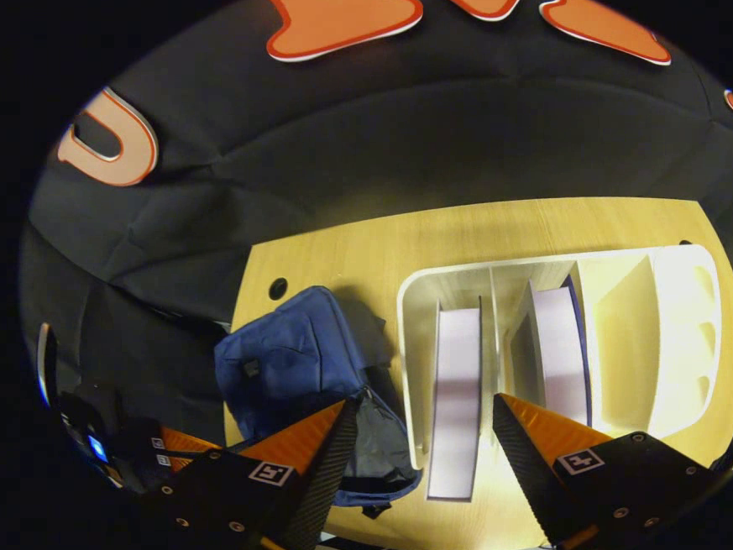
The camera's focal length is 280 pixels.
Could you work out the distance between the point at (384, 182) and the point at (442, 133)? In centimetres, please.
Best guess: 13.8 centimetres.
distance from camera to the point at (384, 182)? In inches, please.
Its depth is about 15.7 inches.
